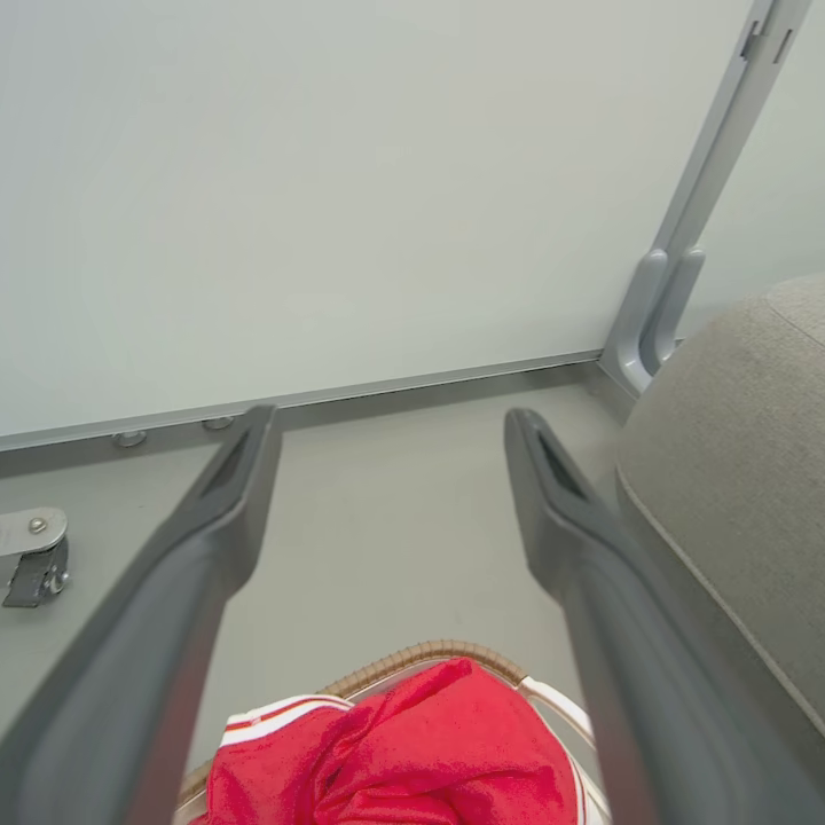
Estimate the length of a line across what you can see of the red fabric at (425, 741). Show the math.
Actual size ≈ 17.7 cm
Opposite edges: (242, 741), (557, 741)
Size in the image = 557 - 242 = 315 px
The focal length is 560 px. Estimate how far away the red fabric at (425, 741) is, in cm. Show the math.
Depth = focal length · actual size / size in the image = 560 · 17.7 / 315 = 31.5 cm
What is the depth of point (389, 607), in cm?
55.7
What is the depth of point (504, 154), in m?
0.561
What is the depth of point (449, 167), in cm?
54.9
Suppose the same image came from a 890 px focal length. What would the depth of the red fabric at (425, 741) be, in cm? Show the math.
Depth = focal length · actual size / size in the image = 890 · 17.7 / 315 = 50.0 cm
